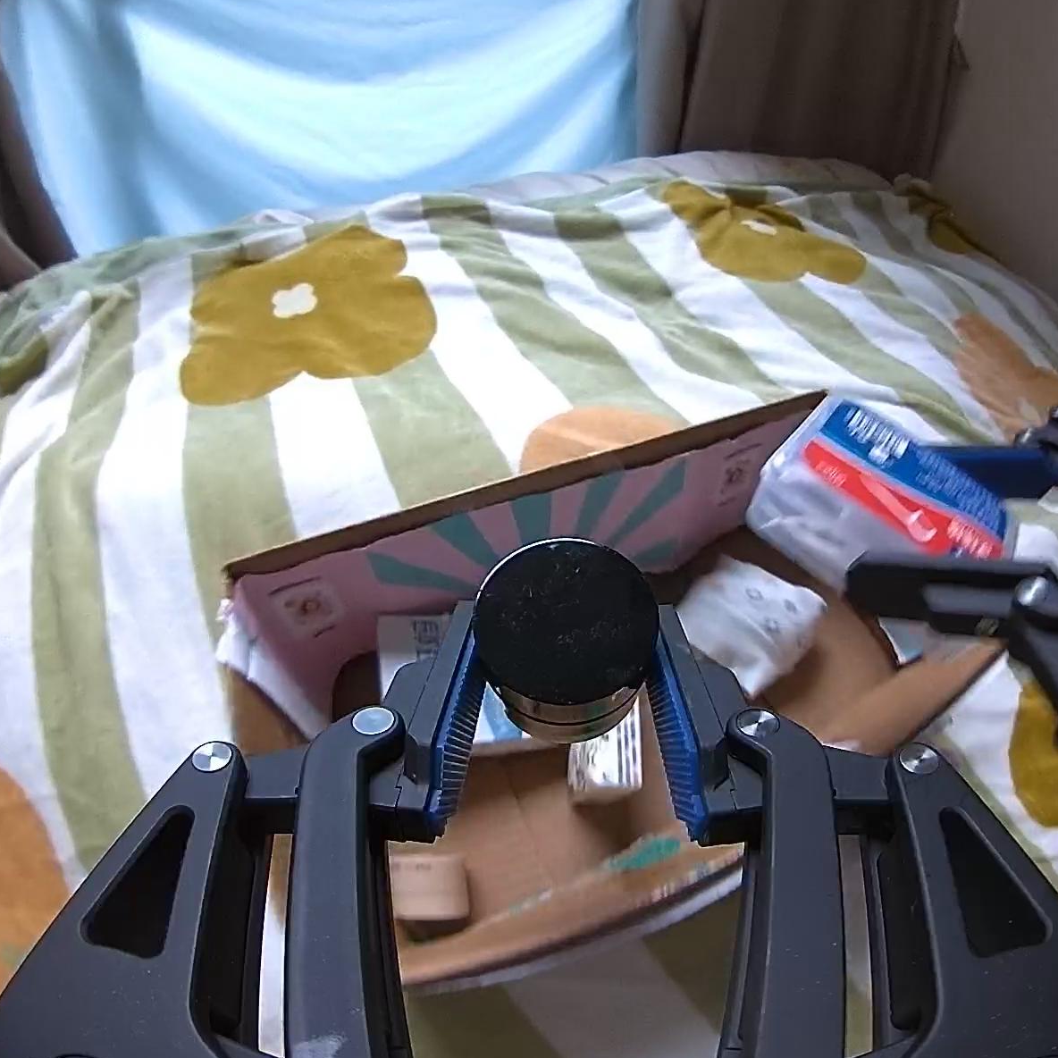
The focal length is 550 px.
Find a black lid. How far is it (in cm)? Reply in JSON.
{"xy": [566, 627], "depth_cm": 9.7}
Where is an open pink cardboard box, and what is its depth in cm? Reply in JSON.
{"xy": [477, 516], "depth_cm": 23.2}
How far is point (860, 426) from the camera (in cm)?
14.3
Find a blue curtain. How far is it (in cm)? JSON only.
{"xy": [316, 69], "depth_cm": 62.0}
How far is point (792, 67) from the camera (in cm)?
74.0
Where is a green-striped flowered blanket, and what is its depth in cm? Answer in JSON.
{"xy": [316, 355], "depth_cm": 41.4}
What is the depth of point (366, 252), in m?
0.508
